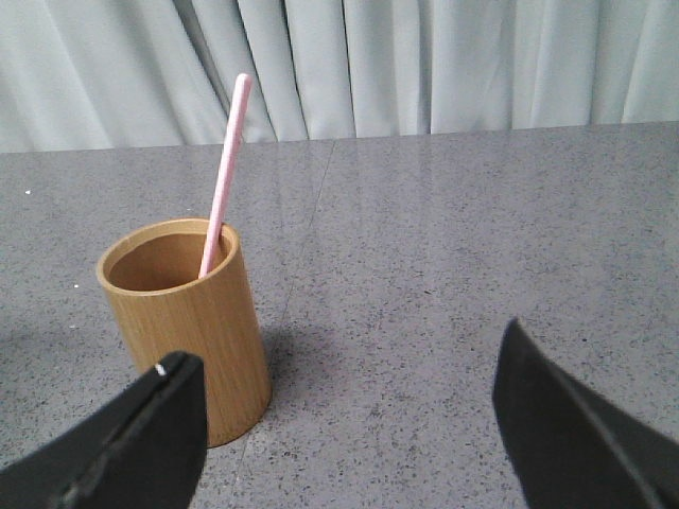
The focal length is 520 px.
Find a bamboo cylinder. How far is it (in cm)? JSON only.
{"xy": [168, 310], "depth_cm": 28.2}
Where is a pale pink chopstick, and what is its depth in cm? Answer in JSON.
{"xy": [244, 82], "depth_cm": 31.4}
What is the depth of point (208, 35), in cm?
70.3
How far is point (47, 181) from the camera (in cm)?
74.0
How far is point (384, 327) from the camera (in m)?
0.426
